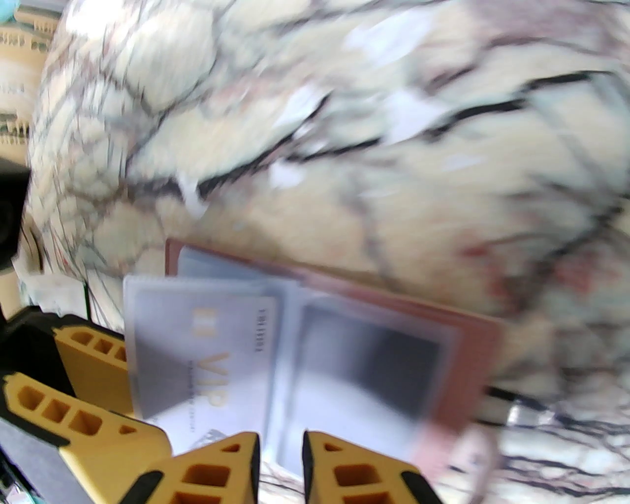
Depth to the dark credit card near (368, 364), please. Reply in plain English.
Maybe 10.8 centimetres.
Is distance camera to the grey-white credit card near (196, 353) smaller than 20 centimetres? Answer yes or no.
Yes
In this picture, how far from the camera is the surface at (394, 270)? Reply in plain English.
It's 11.1 centimetres away.
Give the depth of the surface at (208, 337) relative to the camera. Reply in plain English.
Depth: 11.7 centimetres.
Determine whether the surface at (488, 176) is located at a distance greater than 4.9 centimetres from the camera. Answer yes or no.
Yes
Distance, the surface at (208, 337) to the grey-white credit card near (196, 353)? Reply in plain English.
Straight line: 0.8 centimetres.
